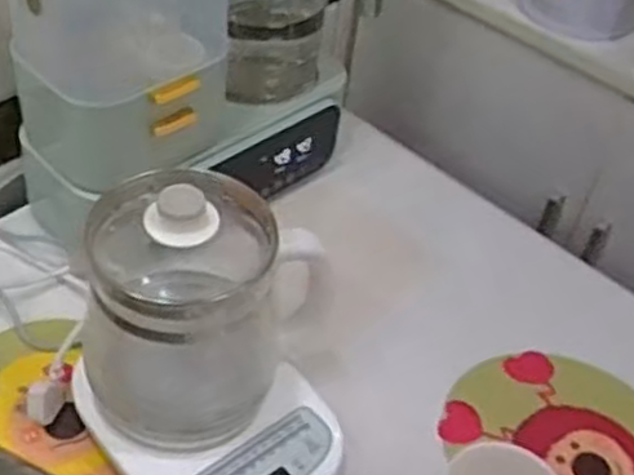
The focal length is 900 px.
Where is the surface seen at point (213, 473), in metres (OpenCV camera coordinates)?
(-0.079, 0.179, 0.674)

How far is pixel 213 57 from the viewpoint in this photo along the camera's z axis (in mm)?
798

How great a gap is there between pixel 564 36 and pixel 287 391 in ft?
1.70

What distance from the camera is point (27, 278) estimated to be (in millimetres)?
841

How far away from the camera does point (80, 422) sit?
0.73 metres

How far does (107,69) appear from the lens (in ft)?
2.43

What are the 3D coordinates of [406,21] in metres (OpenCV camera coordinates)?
(0.102, -0.258, 1.115)

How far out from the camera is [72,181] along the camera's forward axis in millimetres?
790

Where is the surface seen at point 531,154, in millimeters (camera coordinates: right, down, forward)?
(233, -91, 1049)

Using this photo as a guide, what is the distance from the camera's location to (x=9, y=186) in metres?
0.88

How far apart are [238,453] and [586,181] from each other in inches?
20.65

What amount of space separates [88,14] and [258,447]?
36.8 centimetres

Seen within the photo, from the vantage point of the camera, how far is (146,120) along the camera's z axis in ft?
2.54

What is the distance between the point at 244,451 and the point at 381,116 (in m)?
0.54

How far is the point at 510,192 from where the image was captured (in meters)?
1.11

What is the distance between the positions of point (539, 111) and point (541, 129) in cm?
2.1

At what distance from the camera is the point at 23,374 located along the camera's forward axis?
75.8cm

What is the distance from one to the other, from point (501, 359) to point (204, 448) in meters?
0.30
